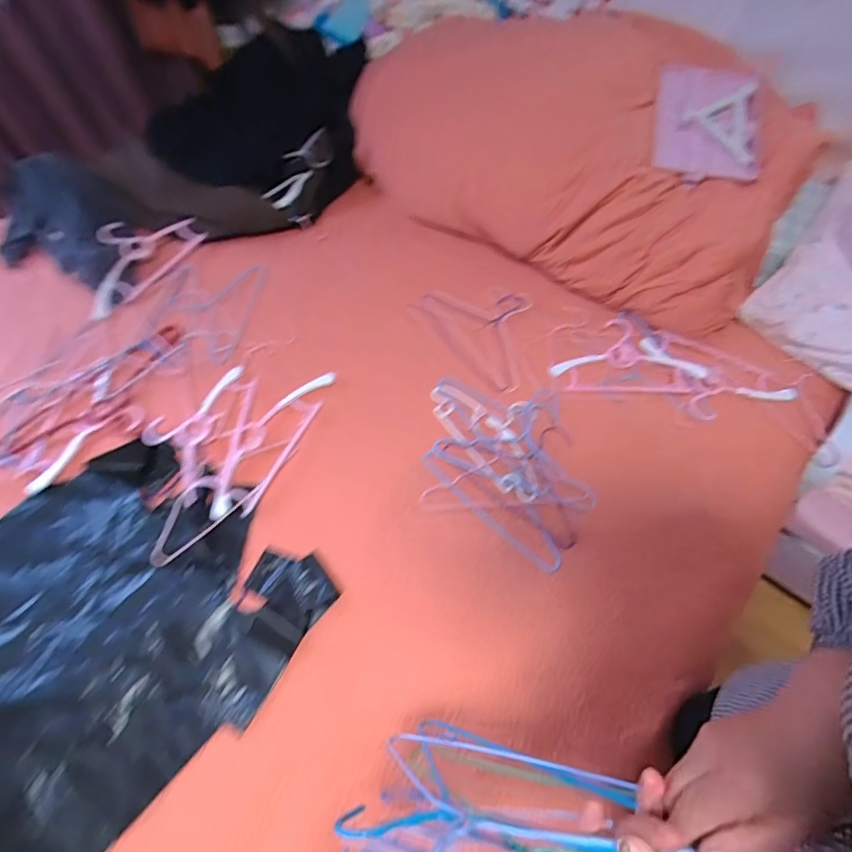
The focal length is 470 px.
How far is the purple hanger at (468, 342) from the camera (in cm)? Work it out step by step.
Edge pixels: (415, 308), (531, 308)
Physical span ≈ 24.7 cm
Apparent span = 531 - 415 = 116 px
Distance = focal length · physical span / apparent span = 470 · 24.7 / 116 = 100.1 cm
